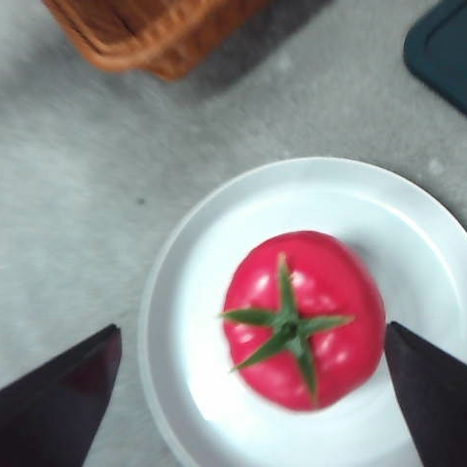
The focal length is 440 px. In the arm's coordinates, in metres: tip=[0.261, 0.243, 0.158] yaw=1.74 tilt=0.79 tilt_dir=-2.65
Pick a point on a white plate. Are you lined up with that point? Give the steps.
White plate: at (427, 268)
Spot straight below the gripper: (299, 358)
Error right in the picture: about 0.058 m
Error up in the picture: about 0.051 m
Picture right, in the arm's axes = (cos(yaw), sin(yaw)) = (cos(1.74), sin(1.74)) = (-0.168, 0.986)
Picture up, in the arm's axes = (-sin(yaw), cos(yaw)) = (-0.986, -0.168)
Move = error right * picture right + error up * picture up = 0.058 * (-0.168, 0.986) + 0.051 * (-0.986, -0.168) = (-0.060, 0.049) m
Goal = tip + move = (0.261, 0.243) + (-0.060, 0.049) = (0.201, 0.292) m
Length of the move = sqrt((-0.060)^2 + 0.049^2) = 0.077 m
Lined up (within 0.02 m)? 0.077 >= 0.02, so no
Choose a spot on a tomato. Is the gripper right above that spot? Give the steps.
Tomato: at (305, 316)
Spot straight below the gripper: (299, 358)
Error right in the picture: about 0.003 m
Error up in the picture: about 0.017 m
Picture right, in the arm's axes = (cos(yaw), sin(yaw)) = (cos(1.74), sin(1.74)) = (-0.168, 0.986)
Picture up, in the arm's axes = (-sin(yaw), cos(yaw)) = (-0.986, -0.168)
Move = error right * picture right + error up * picture up = 0.003 * (-0.168, 0.986) + 0.017 * (-0.986, -0.168) = (-0.017, 0.000) m
Goal = tip + move = (0.261, 0.243) + (-0.017, 0.000) = (0.244, 0.243) m
Length of the move = sqrt((-0.017)^2 + 0.000^2) = 0.017 m
Lined up (within 0.02 m)? 0.017 < 0.02, so yes
